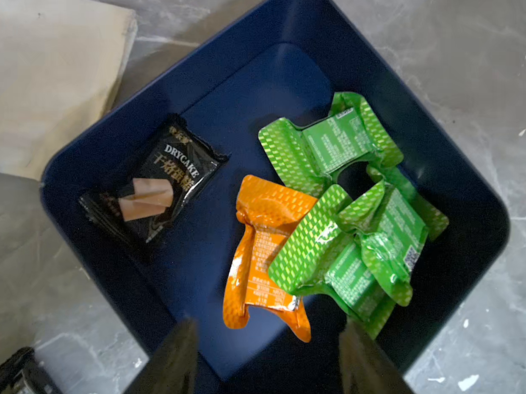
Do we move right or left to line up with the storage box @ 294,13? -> right
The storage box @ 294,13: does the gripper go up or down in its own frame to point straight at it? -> up
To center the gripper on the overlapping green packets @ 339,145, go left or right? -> right
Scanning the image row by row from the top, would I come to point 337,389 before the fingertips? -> no
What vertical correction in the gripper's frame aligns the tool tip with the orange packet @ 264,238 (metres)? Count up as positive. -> -0.024
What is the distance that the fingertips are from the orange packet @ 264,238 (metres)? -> 0.083
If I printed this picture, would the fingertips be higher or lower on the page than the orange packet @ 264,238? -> lower
